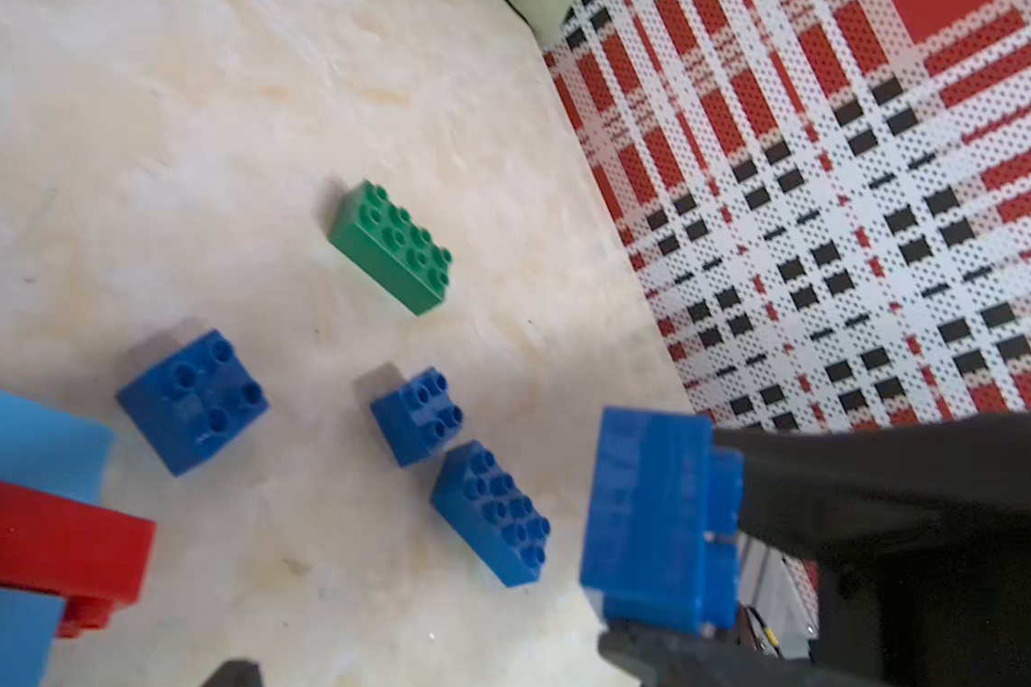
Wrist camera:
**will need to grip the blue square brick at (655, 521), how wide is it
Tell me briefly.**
Close to 0.028 m.

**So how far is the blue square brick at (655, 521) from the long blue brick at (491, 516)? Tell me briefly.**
Best guess: 0.184 m.

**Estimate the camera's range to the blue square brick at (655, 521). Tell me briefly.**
Maybe 0.104 m.

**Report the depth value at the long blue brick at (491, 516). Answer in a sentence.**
I'd say 0.281 m.

